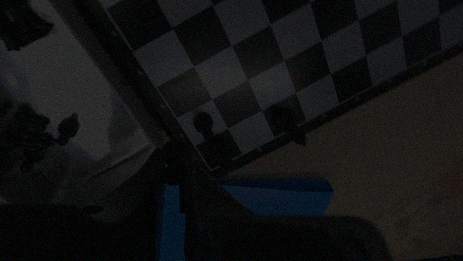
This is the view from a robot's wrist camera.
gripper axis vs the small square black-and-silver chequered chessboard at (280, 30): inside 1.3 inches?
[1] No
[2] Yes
[1]
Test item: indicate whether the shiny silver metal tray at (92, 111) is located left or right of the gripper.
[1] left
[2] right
[1]
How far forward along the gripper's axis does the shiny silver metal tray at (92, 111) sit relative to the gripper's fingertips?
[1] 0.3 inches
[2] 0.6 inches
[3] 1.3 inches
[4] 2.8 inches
[4]
